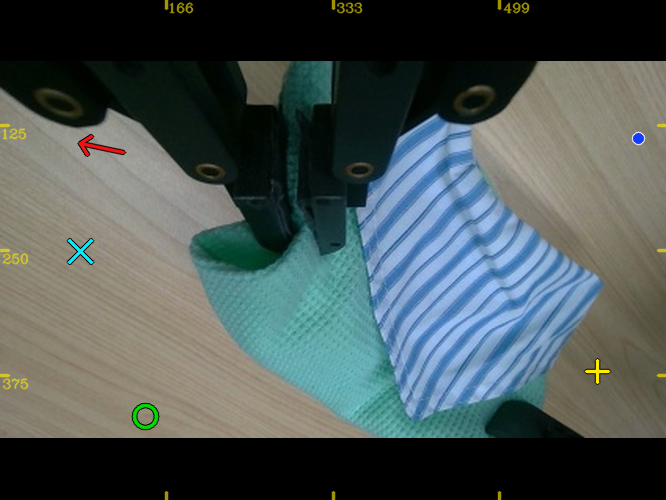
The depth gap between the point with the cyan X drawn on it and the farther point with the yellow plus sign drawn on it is 5.7cm.
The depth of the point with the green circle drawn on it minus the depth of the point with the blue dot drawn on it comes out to 4.3cm.
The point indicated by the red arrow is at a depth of 14.4cm.
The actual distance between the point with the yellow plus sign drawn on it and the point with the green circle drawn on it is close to 28.6cm.
